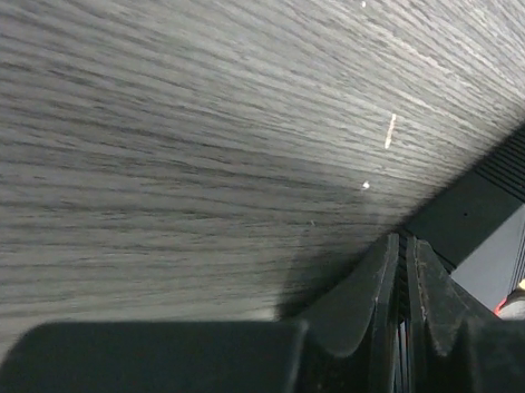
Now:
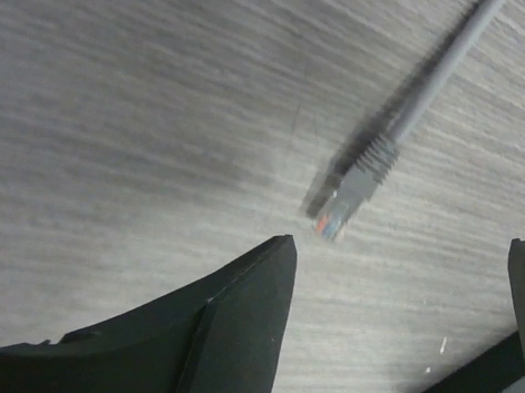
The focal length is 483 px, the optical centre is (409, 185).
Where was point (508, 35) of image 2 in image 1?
out of view
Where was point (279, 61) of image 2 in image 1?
out of view
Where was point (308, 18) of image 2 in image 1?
out of view
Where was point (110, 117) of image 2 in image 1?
out of view
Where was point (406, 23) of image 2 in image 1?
out of view
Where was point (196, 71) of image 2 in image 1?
out of view
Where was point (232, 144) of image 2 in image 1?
out of view
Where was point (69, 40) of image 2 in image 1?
out of view
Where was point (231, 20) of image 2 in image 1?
out of view
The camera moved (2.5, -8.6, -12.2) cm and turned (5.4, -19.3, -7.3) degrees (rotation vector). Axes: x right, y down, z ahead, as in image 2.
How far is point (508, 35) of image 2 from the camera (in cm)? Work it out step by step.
Match in image 1: out of view, so can't triangulate
Depth by eye: about 18.1 cm
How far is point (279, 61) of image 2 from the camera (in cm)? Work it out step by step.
Match in image 1: out of view, so can't triangulate
Depth by eye: about 14.8 cm
